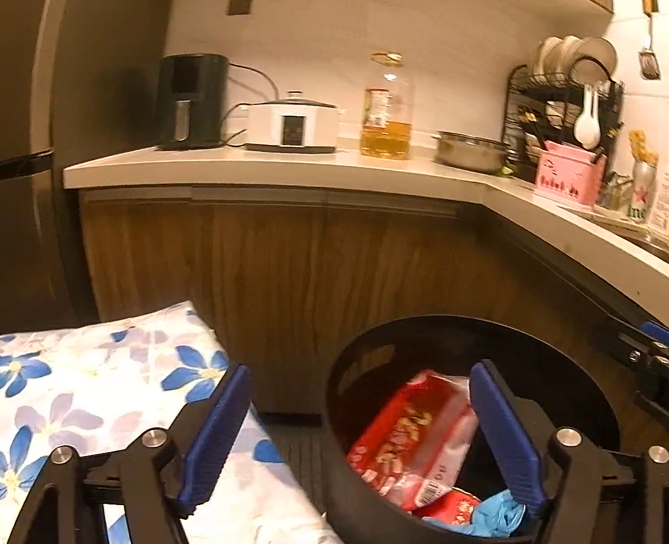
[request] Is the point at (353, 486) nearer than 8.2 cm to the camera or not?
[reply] No.
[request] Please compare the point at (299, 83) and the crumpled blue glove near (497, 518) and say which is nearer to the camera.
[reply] The crumpled blue glove near (497, 518).
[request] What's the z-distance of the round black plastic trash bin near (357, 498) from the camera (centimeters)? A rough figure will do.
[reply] 16 cm.
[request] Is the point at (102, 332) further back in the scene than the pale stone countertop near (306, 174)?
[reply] No.
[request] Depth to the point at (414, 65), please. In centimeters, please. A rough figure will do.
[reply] 108 cm.
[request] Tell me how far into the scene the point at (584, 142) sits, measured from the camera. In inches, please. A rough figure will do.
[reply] 29 in.
